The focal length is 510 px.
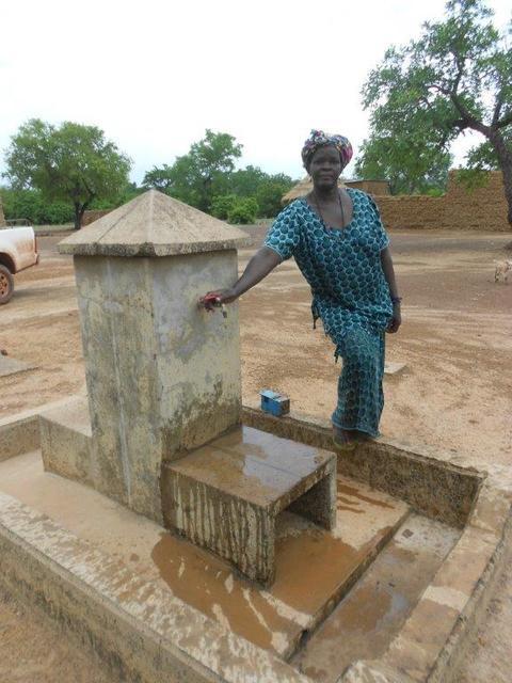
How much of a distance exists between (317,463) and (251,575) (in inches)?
19.7

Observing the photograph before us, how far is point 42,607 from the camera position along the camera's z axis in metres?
1.87

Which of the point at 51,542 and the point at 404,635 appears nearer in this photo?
the point at 404,635

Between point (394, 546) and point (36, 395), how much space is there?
11.3 ft

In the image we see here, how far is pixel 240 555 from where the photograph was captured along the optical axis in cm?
191

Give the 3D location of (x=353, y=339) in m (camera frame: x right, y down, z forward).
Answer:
(0.47, -0.01, 2.47)

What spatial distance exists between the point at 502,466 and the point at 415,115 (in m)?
14.2

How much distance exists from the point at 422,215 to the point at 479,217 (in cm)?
260

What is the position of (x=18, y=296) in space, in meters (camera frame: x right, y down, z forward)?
(-4.66, -0.89, 10.03)

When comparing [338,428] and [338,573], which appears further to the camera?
[338,428]

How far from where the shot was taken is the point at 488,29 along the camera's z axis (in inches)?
536

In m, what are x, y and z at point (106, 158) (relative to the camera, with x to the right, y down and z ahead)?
(-9.32, -11.37, 31.77)

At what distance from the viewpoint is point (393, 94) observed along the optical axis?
1452 cm

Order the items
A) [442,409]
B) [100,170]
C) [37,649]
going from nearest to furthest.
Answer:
[37,649] → [442,409] → [100,170]

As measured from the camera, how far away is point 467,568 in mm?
1744

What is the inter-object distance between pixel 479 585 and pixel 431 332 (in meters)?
5.09

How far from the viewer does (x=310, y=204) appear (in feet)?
7.94

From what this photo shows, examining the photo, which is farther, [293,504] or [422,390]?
[422,390]

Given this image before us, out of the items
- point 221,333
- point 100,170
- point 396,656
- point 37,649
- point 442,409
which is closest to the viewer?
point 396,656

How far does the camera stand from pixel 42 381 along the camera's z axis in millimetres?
4887

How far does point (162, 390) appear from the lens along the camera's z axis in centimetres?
206

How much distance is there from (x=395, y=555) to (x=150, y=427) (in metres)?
1.20

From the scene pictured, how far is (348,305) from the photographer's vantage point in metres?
2.55
